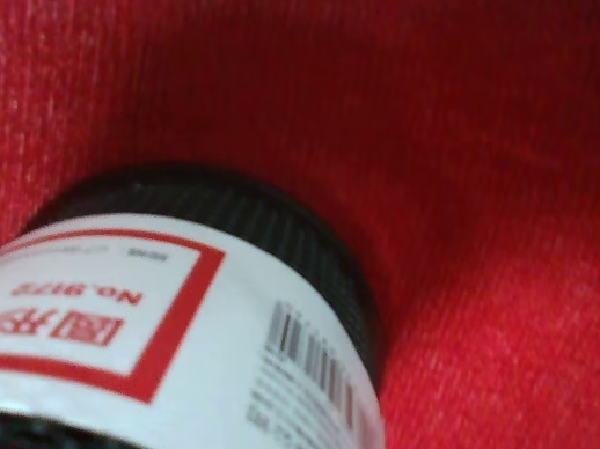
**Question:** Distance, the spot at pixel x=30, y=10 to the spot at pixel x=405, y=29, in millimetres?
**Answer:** 70

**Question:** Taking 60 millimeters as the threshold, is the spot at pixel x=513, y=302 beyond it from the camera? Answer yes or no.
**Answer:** Yes

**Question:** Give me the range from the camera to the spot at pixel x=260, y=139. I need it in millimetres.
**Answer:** 143

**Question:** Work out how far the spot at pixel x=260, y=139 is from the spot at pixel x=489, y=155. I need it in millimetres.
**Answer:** 47

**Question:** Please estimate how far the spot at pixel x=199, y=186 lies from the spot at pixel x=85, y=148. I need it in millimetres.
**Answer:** 27

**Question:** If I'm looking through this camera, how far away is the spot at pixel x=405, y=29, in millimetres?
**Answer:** 136

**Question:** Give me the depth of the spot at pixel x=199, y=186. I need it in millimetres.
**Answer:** 134

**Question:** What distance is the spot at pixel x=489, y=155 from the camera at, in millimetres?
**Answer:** 144

